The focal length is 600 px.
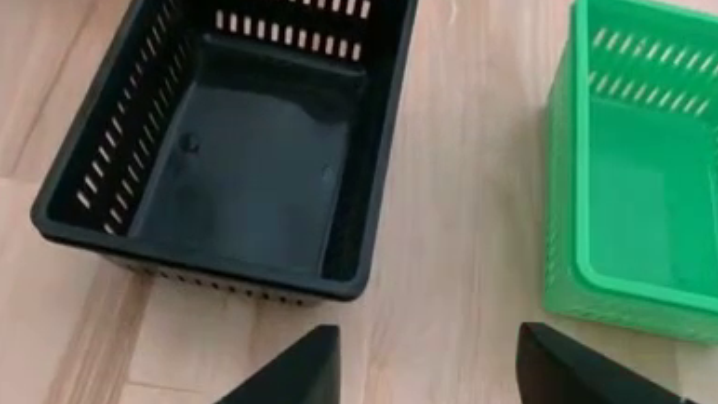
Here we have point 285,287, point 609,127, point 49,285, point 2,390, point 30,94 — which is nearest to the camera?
point 285,287

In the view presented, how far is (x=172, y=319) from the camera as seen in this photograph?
24.2cm

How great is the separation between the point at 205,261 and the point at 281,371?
4.77 inches

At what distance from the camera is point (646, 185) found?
302mm

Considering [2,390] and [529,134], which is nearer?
[2,390]

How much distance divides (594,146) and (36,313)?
10.52 inches

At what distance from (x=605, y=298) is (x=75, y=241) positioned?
183mm

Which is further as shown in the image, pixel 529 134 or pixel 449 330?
pixel 529 134

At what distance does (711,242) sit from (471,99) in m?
0.14

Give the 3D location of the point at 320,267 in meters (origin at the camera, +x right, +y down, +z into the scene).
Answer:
(-0.016, 0.028, 0.259)

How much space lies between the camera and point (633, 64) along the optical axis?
30.3 centimetres

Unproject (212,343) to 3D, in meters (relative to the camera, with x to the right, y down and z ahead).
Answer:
(-0.058, 0.057, 0.240)

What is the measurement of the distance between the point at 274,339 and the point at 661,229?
0.627 ft

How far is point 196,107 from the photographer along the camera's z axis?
11.49 inches

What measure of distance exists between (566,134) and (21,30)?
262mm

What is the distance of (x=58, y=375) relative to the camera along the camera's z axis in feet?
0.74

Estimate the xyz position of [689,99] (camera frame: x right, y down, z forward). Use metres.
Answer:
(0.171, -0.053, 0.314)

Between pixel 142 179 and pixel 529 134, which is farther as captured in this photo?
pixel 529 134

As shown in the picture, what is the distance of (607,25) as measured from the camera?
289 millimetres

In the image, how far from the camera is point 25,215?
25.6 cm

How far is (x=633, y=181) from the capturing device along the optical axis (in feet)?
0.99

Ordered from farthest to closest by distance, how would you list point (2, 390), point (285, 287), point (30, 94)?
point (30, 94), point (2, 390), point (285, 287)

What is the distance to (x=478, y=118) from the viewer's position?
313 mm
